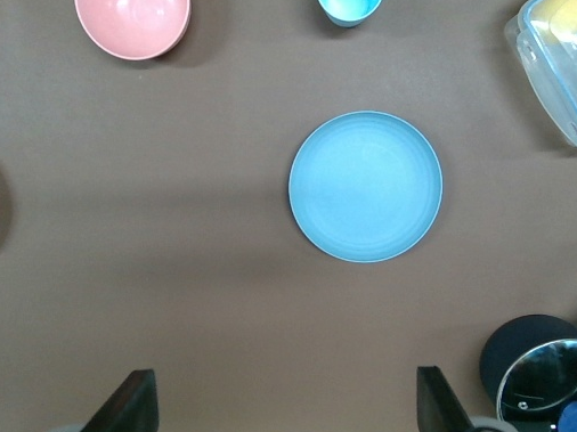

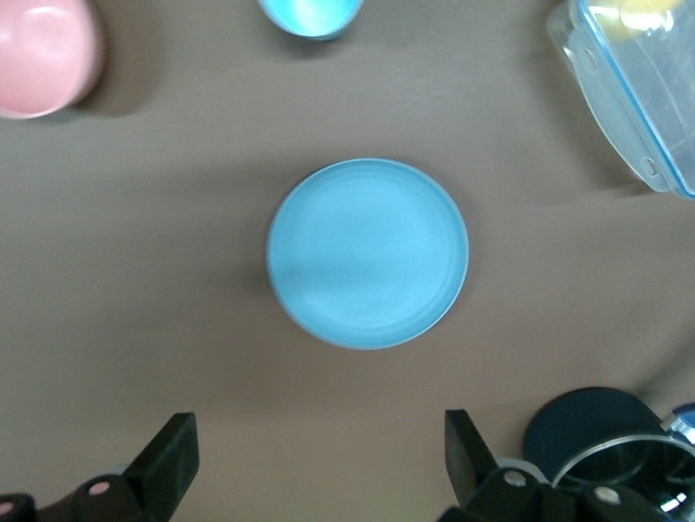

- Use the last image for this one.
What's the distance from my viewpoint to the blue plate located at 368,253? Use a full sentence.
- Seen from the camera, the blue plate located at 368,253 lies at a depth of 43.6 cm.
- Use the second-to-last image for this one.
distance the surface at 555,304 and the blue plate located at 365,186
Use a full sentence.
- Taking depth into account, the surface at 555,304 and the blue plate located at 365,186 are 31.8 cm apart.
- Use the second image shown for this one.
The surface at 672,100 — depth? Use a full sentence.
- The depth of the surface at 672,100 is 33.3 cm.
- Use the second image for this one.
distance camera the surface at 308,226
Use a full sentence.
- From where the picture was taken, the surface at 308,226 is about 42.6 cm away.
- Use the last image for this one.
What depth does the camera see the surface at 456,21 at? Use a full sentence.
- Judging by eye, the surface at 456,21 is 37.0 cm from the camera.
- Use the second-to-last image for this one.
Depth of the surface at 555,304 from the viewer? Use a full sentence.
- The estimated depth of the surface at 555,304 from the camera is 59.2 cm.
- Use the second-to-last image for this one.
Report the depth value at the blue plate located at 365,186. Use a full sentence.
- The camera is separated from the blue plate located at 365,186 by 58.2 cm.
